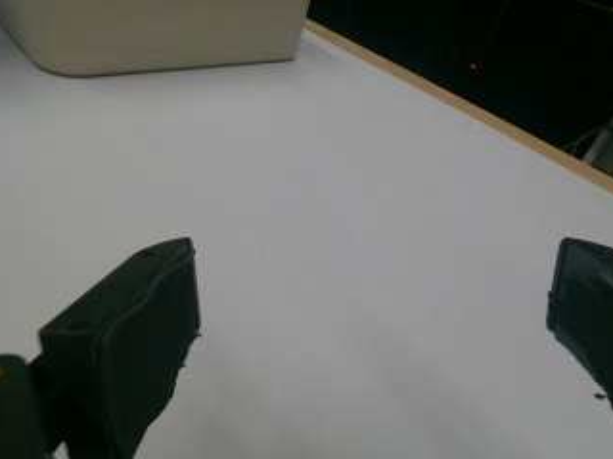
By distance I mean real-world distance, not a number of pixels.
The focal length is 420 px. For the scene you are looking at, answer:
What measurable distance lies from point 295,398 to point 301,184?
148 millimetres

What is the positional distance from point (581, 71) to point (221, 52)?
1.513 meters

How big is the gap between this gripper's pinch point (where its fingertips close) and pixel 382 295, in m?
0.107

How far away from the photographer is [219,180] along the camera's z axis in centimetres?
26.3

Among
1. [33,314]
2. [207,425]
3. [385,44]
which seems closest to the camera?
[207,425]

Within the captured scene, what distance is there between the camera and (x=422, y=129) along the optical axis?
0.382m

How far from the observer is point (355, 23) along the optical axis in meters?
1.516

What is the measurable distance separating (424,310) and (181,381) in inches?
4.71

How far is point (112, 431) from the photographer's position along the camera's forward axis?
0.207 feet

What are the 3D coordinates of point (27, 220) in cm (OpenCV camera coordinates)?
(-13.4, -0.4, 21.0)

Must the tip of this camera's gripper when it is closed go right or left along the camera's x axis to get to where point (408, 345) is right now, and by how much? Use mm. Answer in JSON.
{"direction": "right", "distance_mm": 31}

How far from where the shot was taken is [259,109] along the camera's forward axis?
0.348 m

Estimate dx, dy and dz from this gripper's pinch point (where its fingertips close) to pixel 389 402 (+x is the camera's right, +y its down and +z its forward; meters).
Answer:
(0.017, 0.065, 0.057)

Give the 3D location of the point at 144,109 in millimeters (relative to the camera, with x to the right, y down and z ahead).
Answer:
(-117, -87, 312)

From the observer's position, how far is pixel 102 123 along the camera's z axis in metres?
0.289

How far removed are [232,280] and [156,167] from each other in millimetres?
101

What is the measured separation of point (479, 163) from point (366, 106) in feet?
0.393

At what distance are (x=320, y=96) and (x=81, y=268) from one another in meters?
0.271

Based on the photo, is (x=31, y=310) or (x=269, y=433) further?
(x=31, y=310)

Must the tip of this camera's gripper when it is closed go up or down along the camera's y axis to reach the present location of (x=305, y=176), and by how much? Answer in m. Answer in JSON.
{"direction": "up", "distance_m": 0.042}

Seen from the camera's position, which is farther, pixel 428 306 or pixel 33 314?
pixel 428 306

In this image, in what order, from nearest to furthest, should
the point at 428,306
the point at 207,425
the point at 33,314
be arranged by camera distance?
the point at 207,425
the point at 33,314
the point at 428,306

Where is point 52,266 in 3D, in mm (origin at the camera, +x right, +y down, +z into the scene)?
(-112, 17, 192)

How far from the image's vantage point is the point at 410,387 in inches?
6.90

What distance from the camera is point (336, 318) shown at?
0.196 metres

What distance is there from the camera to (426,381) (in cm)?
17.9

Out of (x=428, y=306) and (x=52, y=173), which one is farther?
(x=52, y=173)
